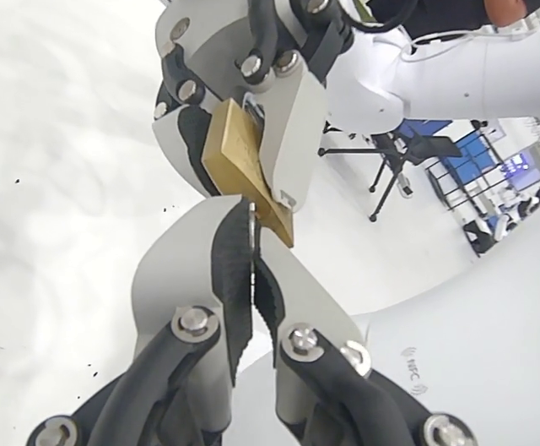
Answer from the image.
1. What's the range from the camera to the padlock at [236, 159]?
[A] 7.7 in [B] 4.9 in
[B]
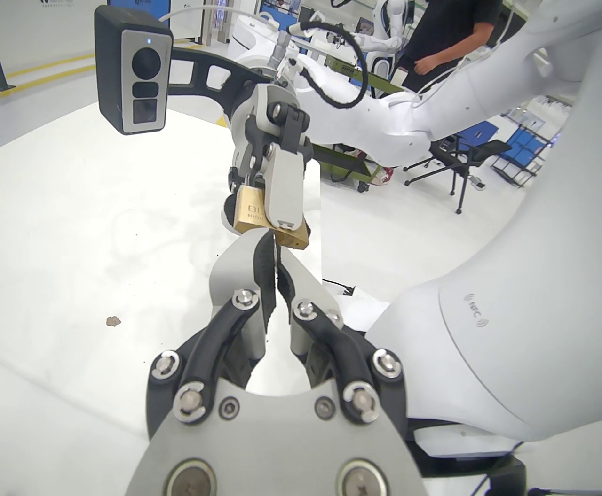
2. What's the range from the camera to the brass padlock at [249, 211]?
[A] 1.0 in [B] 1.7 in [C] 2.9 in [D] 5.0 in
[D]
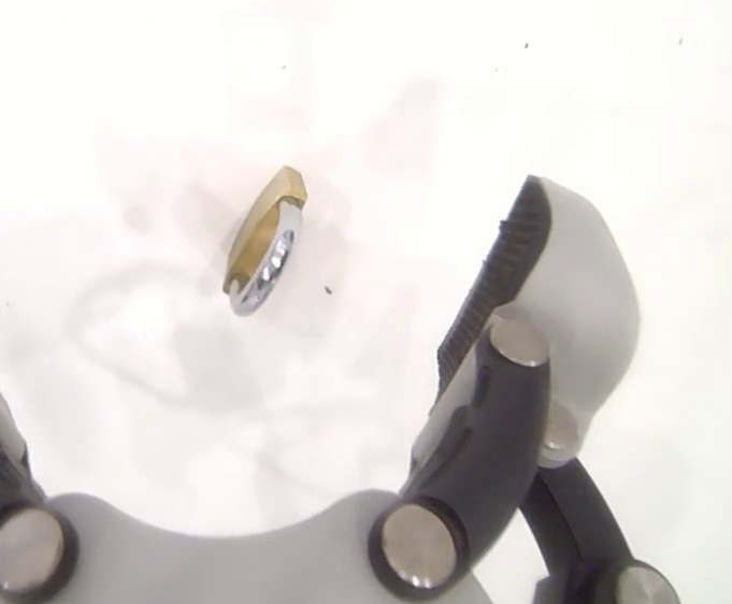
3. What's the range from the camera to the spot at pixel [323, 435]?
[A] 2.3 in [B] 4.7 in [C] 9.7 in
[C]
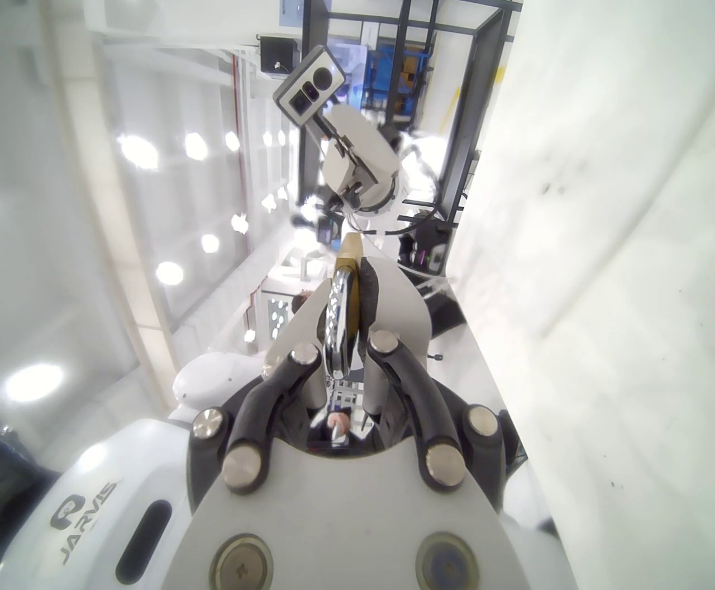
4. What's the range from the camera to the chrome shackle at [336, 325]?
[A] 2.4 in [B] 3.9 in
[B]
